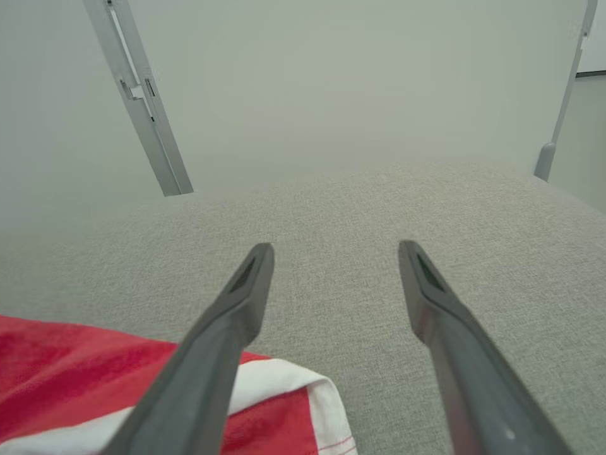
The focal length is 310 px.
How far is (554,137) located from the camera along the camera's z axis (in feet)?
2.600

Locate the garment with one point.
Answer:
(16,366)

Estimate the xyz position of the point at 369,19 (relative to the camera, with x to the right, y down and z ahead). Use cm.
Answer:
(13.5, -42.7, 62.4)

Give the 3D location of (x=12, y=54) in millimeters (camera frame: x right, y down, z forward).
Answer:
(-565, -336, 605)

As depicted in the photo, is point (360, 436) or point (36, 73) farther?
point (36, 73)

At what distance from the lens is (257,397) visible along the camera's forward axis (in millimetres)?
180

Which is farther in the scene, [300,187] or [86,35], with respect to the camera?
[86,35]

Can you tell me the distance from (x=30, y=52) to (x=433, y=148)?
89.3cm

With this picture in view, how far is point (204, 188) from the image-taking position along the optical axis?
2.604 feet

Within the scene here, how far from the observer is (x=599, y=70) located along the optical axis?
288.8 cm

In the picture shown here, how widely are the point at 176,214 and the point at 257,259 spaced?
0.338 meters

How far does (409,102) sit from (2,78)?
85.9 cm

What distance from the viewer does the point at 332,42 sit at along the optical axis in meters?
0.642

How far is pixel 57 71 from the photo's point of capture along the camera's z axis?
630mm

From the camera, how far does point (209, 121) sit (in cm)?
70.9

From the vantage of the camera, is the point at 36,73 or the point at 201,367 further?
the point at 36,73

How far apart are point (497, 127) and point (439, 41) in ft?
0.914

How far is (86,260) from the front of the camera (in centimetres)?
34.0
